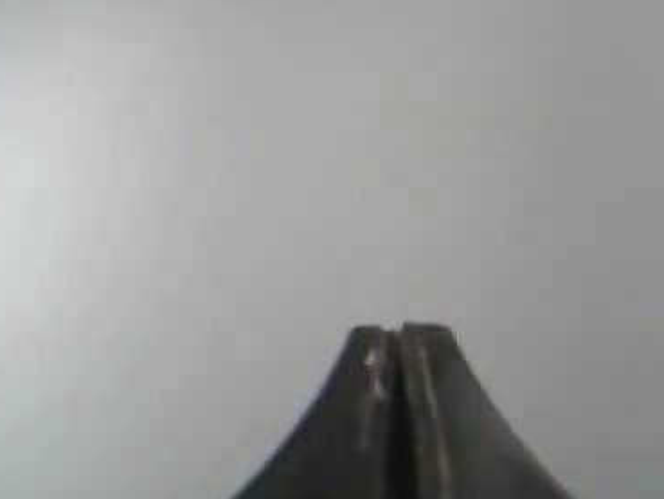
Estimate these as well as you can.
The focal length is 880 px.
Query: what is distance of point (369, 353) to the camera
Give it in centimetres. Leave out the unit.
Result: 10.7
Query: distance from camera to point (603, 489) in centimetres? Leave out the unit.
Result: 52.6
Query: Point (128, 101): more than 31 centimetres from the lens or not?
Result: Yep
